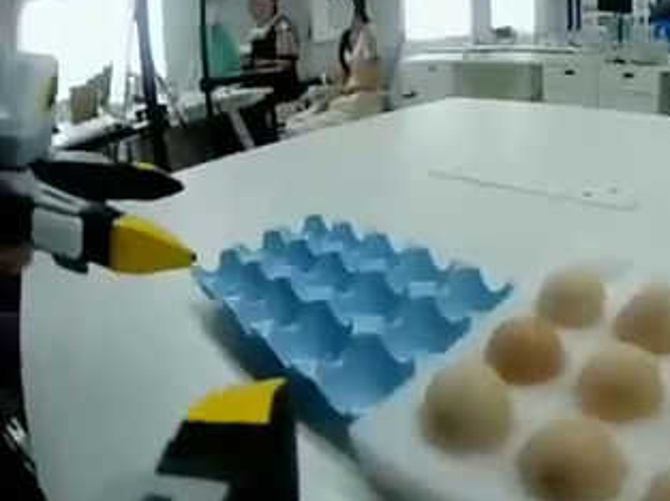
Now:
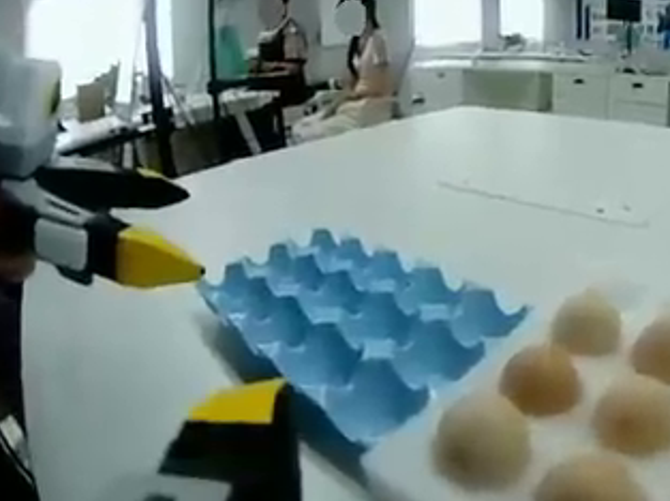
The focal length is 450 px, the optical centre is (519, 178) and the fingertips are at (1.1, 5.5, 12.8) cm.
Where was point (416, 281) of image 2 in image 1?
[405, 261]
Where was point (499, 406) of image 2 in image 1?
[483, 376]
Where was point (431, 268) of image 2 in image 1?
[420, 249]
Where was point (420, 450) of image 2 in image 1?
[407, 419]
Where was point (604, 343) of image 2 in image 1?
[587, 316]
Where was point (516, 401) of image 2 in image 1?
[500, 371]
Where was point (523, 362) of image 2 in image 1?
[507, 334]
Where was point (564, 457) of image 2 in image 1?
[546, 423]
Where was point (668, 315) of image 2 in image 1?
[652, 288]
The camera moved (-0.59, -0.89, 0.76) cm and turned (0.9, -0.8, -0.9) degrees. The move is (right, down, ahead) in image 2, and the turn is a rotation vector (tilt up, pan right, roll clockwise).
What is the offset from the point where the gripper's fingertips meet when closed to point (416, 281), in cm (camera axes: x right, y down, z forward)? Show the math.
Same point in image 1: (405, 261)
Lens distortion: small
Without the rotation = (405, 261) rotated by (-0.9, 0.8, 0.9) degrees = (410, 266)
Parallax in y = 266 - 281 = -15 px
Pixels from centre = 266 - 178 = 88 px
Depth = (focal length * move down - pixels from centre * move ahead) / parallax = (450 * (-0.89) - 88 * 0.76) / (-15) = (-400.5 - 66.88) / (-15) = -467.38 / (-15) = 31.2 cm
Right of the camera ~ -7.4 cm
Down from the camera ~ 7.4 cm
Offset = (right, down, depth) - fingertips = (-7.4, 7.4, 31.2) - (1.1, 5.5, 12.8) = (-8.5, 1.9, 18.4) cm
Between the fingers? no
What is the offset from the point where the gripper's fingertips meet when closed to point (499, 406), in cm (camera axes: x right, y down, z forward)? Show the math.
Same point in image 1: (483, 376)
Lens distortion: too large to triangulate
Estimated depth ~ 16.9 cm
Right of the camera ~ -0.8 cm
Down from the camera ~ 9.4 cm
Offset = (right, down, depth) - fingertips = (-0.8, 9.4, 16.9) - (1.1, 5.5, 12.8) = (-1.9, 3.9, 4.1) cm
Between the fingers? no
